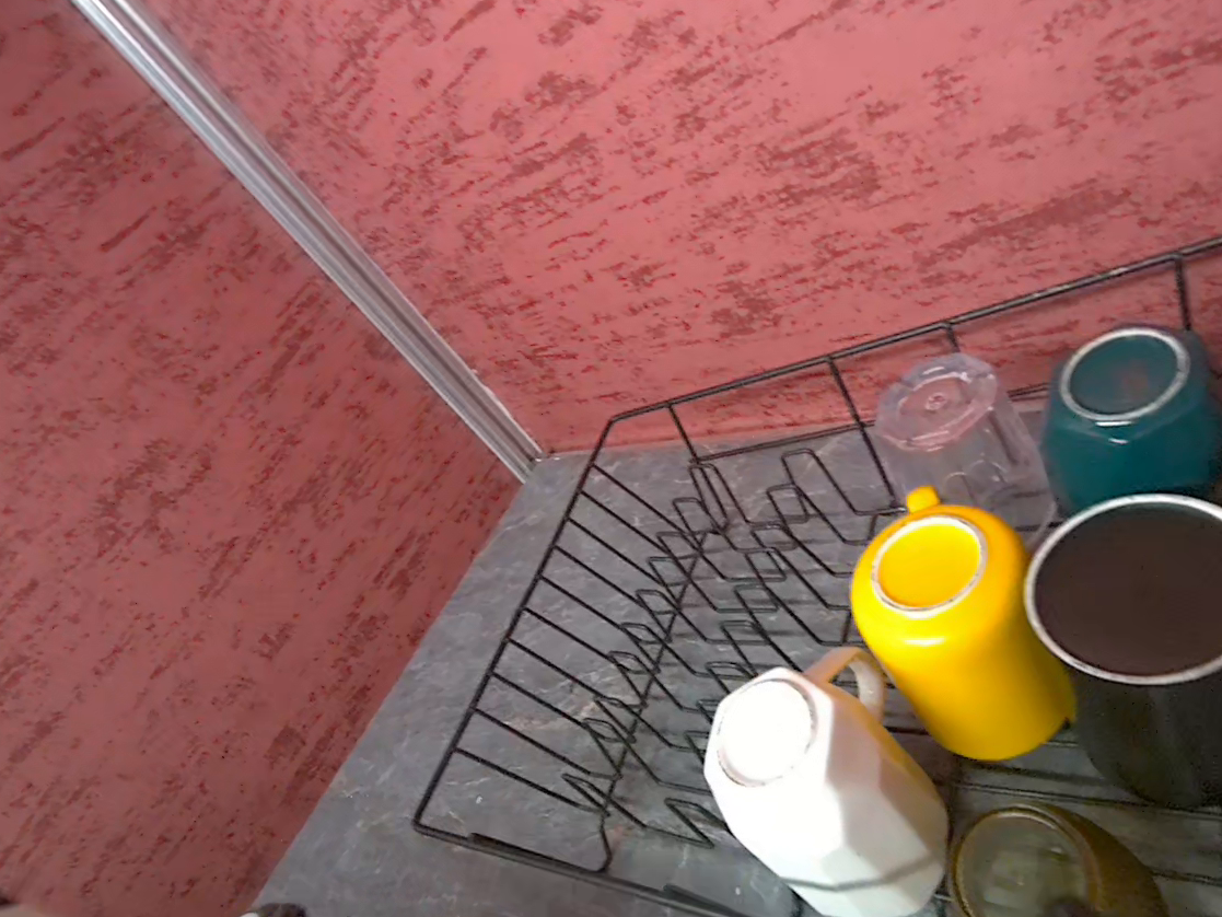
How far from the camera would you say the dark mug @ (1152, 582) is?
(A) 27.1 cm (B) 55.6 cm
(A) 27.1 cm
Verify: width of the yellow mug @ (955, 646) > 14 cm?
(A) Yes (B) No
(B) No
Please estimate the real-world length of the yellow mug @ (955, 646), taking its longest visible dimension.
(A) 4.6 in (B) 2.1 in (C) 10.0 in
(A) 4.6 in
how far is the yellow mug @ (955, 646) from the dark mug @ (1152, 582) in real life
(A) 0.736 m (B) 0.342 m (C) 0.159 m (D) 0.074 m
(D) 0.074 m
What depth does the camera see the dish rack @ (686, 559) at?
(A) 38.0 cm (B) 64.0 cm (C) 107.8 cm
(B) 64.0 cm
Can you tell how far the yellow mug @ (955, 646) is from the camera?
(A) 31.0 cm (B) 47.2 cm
(A) 31.0 cm
